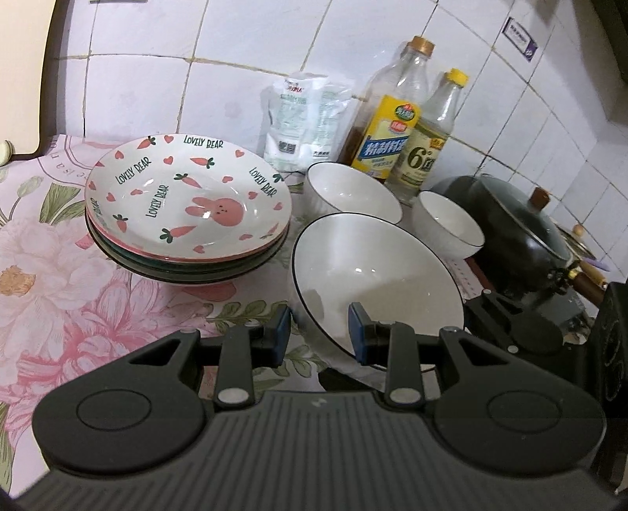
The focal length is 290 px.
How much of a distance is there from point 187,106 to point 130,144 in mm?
123

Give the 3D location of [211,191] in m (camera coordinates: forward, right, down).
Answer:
(0.292, -0.110, -0.053)

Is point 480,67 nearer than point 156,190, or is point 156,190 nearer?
point 156,190

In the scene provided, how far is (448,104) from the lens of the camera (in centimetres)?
40.6

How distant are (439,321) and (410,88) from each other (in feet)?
1.085

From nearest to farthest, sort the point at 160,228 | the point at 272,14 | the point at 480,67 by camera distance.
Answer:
1. the point at 160,228
2. the point at 272,14
3. the point at 480,67

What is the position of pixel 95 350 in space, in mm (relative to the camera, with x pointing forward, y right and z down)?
(154, -157, 77)

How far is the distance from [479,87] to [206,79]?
0.474 meters

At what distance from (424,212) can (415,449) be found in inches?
13.89

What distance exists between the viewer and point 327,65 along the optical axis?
1.183 ft

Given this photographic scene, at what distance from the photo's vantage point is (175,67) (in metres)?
0.301

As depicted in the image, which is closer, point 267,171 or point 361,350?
point 361,350

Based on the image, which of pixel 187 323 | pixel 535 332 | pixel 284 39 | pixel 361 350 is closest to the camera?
pixel 361 350

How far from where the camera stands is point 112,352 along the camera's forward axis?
0.523ft

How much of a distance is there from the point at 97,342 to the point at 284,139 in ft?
1.057

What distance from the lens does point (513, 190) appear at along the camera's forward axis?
1.576ft

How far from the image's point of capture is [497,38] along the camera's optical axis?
0.360 metres

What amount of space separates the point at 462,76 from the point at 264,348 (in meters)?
0.478

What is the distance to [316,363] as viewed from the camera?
0.218m

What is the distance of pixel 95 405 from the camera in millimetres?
46

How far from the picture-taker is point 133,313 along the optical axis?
0.188 metres

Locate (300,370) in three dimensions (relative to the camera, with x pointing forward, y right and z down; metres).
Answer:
(0.209, -0.013, 0.098)

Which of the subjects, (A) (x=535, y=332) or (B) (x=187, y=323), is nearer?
(A) (x=535, y=332)
